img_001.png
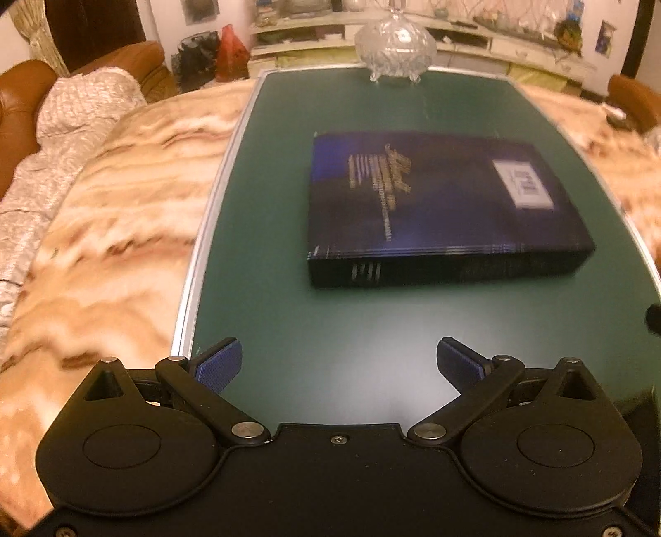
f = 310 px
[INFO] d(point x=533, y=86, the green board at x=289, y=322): 0.816 m
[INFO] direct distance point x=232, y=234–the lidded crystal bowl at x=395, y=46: 0.416 m
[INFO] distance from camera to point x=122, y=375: 0.073 m
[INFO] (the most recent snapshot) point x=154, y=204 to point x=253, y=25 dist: 1.682 m
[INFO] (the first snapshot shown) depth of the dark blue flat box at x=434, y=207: 0.248 m
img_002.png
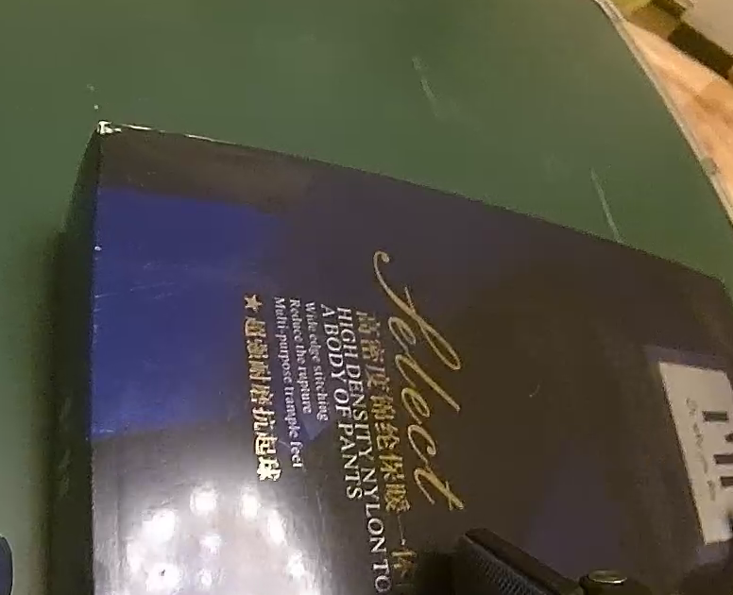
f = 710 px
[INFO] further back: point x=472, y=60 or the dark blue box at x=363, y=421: point x=472, y=60
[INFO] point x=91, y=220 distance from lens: 0.155 m
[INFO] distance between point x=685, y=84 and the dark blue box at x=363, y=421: 0.640 m
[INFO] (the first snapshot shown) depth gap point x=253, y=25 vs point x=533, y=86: 0.775 m
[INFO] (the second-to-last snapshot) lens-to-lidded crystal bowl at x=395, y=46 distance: 0.423 m
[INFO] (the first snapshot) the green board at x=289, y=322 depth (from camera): 0.248 m
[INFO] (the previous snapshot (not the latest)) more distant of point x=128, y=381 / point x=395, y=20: point x=395, y=20
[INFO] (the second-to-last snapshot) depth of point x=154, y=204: 0.357 m
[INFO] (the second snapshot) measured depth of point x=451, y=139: 0.329 m
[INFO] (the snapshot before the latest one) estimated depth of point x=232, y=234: 0.302 m
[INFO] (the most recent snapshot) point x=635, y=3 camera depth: 2.093 m
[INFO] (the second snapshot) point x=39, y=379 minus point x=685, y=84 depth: -0.474 m
